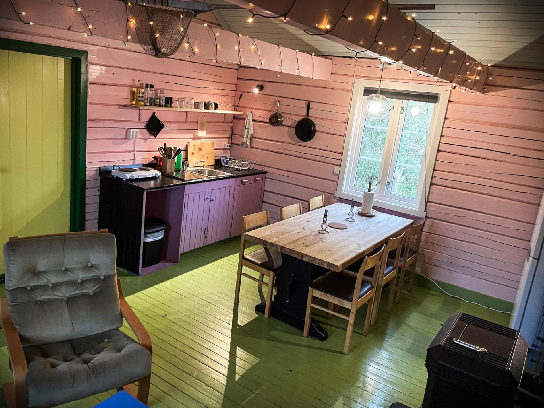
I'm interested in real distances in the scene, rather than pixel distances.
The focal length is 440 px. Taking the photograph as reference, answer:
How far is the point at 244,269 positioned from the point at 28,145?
95.8 inches

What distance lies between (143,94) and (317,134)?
2.13 meters

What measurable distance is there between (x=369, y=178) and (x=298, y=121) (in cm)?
115

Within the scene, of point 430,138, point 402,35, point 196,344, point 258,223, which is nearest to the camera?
point 402,35

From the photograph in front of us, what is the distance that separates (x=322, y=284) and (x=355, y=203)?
1.93 m

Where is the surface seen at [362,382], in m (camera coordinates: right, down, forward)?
(0.64, 1.27, 3.17)

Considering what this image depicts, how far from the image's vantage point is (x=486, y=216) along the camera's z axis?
4616 mm

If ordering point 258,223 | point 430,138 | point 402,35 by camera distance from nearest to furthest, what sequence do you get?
1. point 402,35
2. point 258,223
3. point 430,138

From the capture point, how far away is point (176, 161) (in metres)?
5.25

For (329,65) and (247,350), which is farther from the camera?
(329,65)

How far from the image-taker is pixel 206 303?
4023mm

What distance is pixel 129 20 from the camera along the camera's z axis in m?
3.21

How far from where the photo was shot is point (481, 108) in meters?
4.53

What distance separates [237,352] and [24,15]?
2.80 meters

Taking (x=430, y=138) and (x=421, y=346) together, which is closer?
(x=421, y=346)

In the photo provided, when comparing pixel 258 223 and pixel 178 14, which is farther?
pixel 258 223

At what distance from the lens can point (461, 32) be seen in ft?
12.6

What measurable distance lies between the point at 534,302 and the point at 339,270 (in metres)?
1.70

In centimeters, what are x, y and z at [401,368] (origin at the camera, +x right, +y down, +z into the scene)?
(99, 126, 341)

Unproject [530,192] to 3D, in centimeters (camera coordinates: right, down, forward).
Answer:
(253, -11, 438)

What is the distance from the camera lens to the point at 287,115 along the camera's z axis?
225 inches

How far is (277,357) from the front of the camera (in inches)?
132

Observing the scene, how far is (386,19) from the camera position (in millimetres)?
2524
